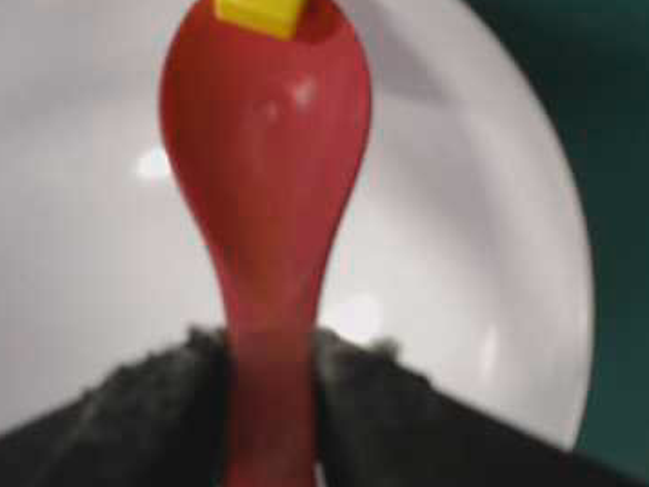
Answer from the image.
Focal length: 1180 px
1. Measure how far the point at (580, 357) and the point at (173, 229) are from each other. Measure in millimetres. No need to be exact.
107 mm
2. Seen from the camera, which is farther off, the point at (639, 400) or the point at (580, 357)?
the point at (639, 400)
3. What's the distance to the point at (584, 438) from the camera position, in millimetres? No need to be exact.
269 mm
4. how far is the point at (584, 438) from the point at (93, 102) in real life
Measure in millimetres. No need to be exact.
134 mm
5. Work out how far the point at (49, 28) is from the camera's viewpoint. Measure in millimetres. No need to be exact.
242 mm
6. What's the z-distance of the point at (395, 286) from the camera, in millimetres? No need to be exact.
259 mm
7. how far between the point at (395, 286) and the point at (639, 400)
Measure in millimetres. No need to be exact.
62 mm
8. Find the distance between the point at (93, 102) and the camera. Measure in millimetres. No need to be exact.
263 mm
